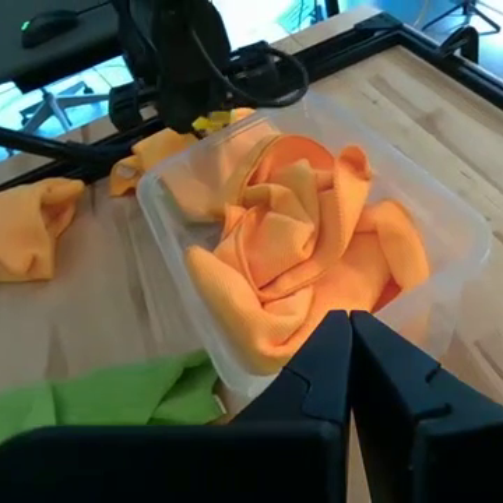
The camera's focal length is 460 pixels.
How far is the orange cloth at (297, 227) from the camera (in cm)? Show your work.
Physical size: about 14.2 cm
Edges: (198, 288), (369, 184)
Size in pixels = sqrt((369 - 198)^2 + (288 - 184)^2) = 200 px
Distance = focal length * physical size / size in pixels = 460 * 14.2 / 200 = 32.7 cm
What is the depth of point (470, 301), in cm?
42.0
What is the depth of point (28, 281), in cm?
56.7
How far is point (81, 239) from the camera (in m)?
0.60
